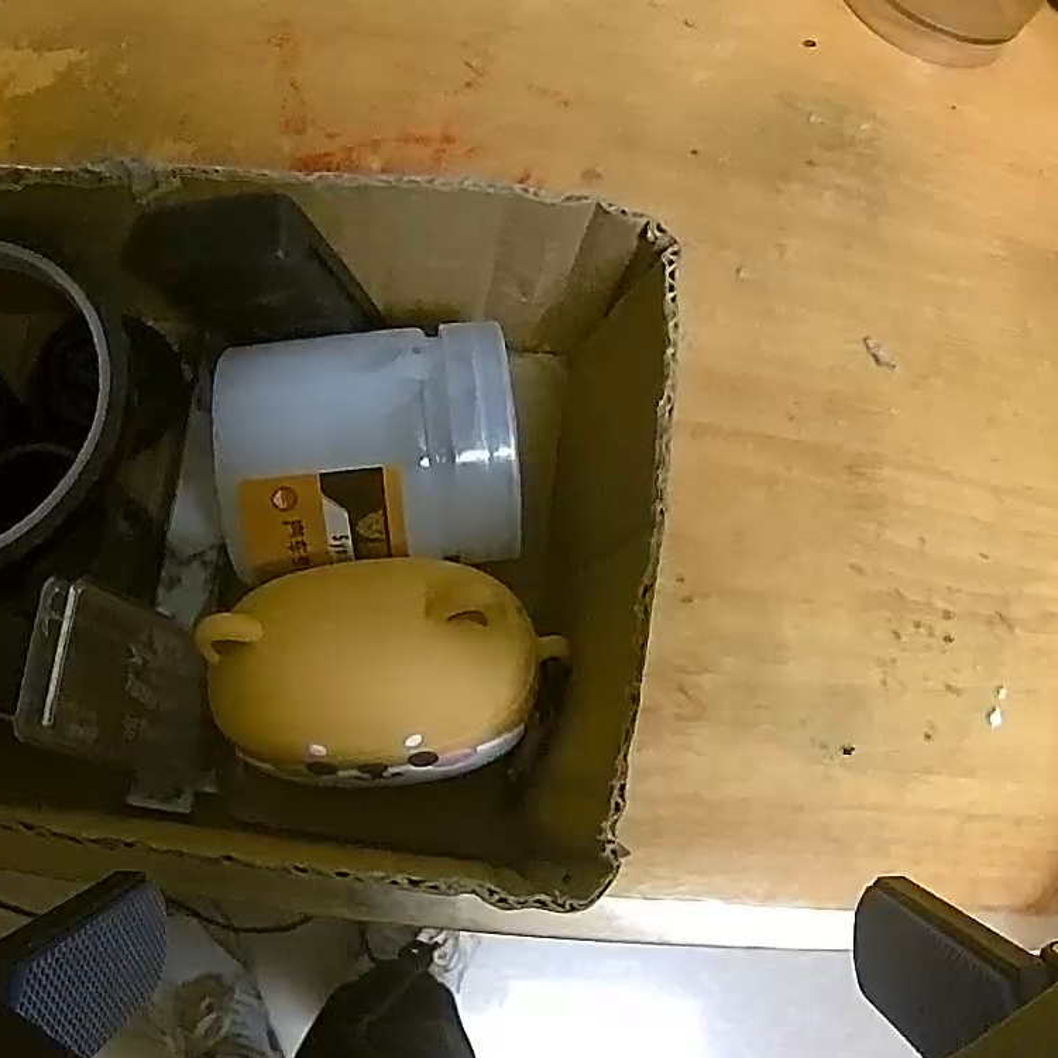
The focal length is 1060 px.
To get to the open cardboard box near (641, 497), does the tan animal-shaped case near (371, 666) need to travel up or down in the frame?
up
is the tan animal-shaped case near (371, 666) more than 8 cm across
No
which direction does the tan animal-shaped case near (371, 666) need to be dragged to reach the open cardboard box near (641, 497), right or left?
right
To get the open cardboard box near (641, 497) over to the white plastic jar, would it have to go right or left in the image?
left
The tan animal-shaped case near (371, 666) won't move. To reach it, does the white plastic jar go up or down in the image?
down
